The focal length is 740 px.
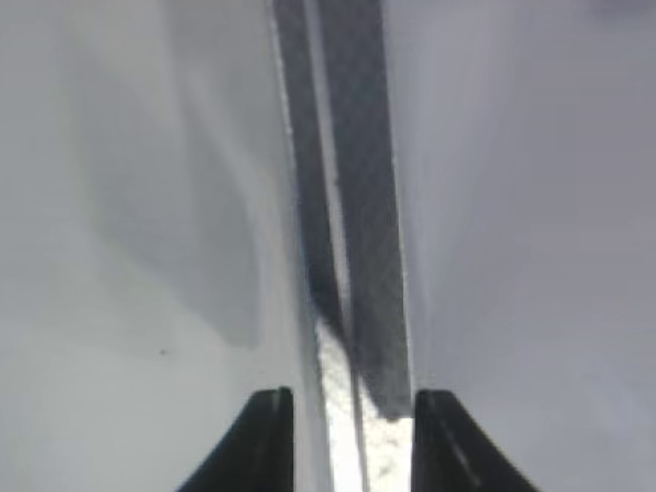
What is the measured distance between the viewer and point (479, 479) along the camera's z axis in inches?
3.49

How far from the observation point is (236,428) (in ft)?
0.329

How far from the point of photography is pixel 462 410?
106 millimetres

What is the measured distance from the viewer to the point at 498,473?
91 millimetres
